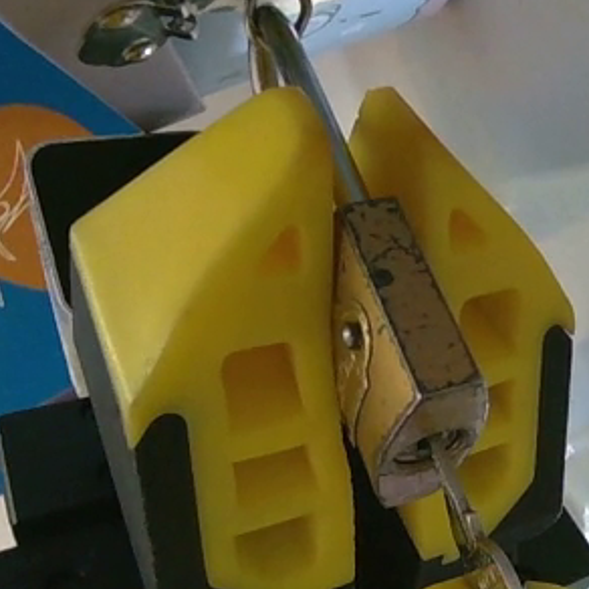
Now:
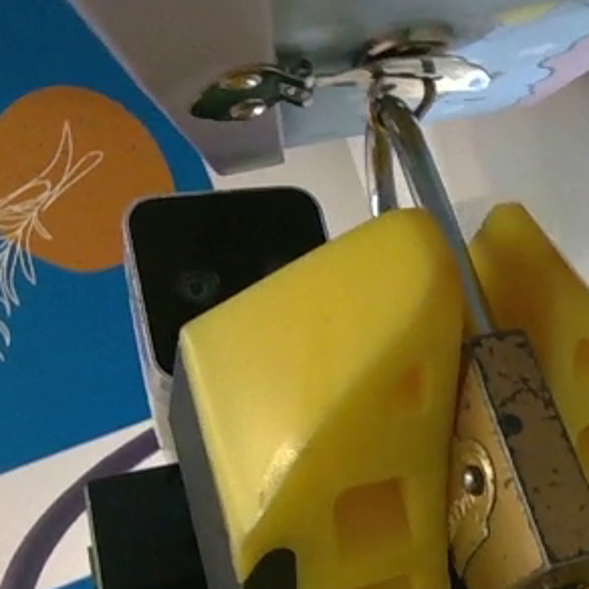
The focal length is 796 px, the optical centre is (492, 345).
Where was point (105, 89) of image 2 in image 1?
[54, 104]
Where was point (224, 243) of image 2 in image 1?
hidden
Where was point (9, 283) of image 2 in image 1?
out of view
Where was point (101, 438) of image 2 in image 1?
hidden
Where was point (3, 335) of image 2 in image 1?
out of view
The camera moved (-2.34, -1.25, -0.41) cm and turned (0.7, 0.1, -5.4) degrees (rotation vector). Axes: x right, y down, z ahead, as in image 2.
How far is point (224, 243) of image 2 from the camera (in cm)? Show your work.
In image 1: hidden, so can't triangulate
Estimated depth ~ 17.2 cm
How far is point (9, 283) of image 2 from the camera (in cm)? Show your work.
In image 1: out of view, so can't triangulate
Estimated depth ~ 70.4 cm
